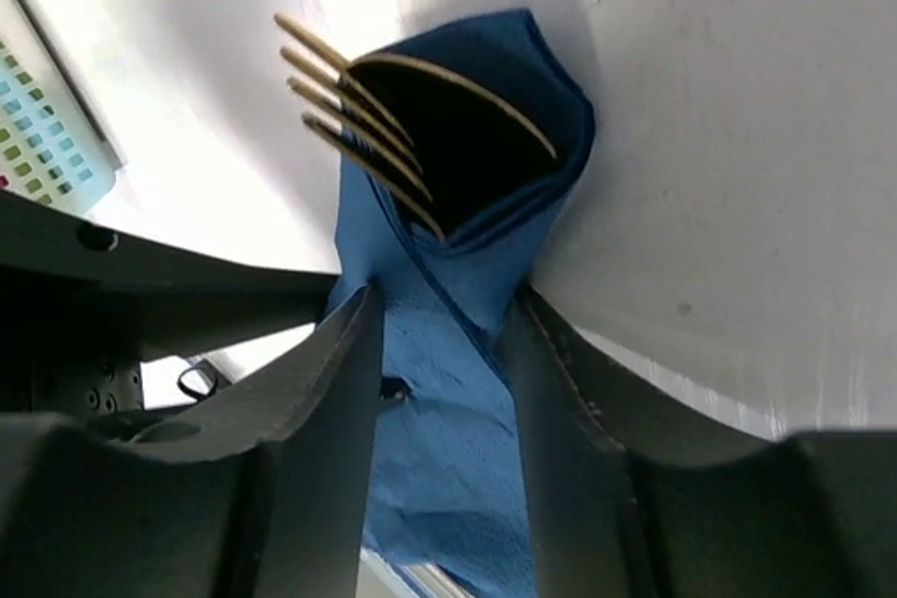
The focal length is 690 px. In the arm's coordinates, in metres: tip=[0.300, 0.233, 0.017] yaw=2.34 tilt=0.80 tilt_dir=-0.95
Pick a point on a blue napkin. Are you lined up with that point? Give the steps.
Blue napkin: pixel (447, 488)
Where the gripper would land if it went straight down: (445, 304)
Offset right in the picture ≈ 0.002 m
Offset up in the picture ≈ -0.080 m
Picture right, in the arm's axes = (cos(yaw), sin(yaw)) = (cos(2.34), sin(2.34)) = (-0.696, 0.718)
Picture up, in the arm's axes = (-sin(yaw), cos(yaw)) = (-0.718, -0.696)
Move = offset right × picture right + offset up × picture up = 0.002 × (-0.696, 0.718) + (-0.080) × (-0.718, -0.696) = (0.056, 0.057) m
Goal = tip + move = (0.300, 0.233) + (0.056, 0.057) = (0.356, 0.290) m
Length of the move = √(0.056² + 0.057²) = 0.080 m
Lined up (within 0.02 m)? 0.080 ≥ 0.02, so no
